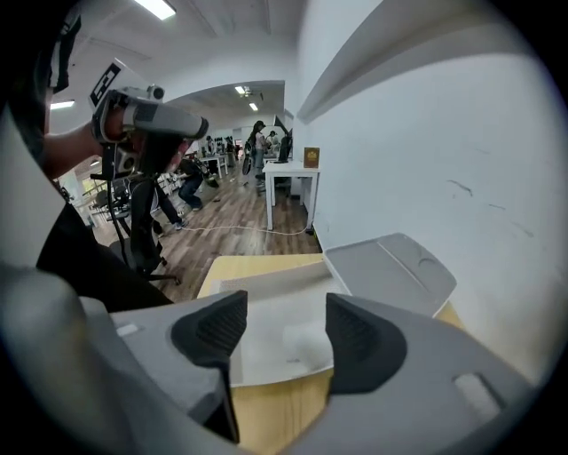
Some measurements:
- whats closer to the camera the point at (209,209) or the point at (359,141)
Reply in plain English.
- It's the point at (359,141).
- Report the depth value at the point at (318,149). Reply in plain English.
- 1.42m or so.
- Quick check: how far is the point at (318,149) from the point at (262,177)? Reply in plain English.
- My estimate is 1.52m.
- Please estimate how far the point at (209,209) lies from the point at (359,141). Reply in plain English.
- I'd say 2.63m.
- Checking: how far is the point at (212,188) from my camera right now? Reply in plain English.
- 3.55m.
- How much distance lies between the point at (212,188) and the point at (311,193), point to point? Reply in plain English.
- They're about 3.13m apart.
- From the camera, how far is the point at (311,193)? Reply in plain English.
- It's roughly 1.66m from the lens.
